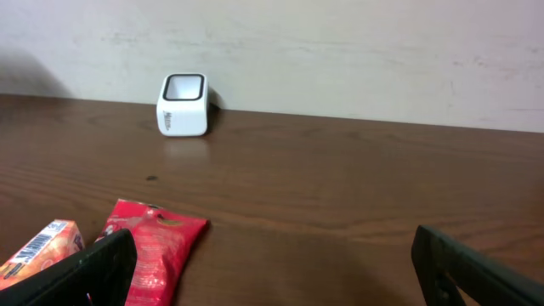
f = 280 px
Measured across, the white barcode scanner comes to 8.6 cm.
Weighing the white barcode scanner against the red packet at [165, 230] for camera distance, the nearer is the red packet.
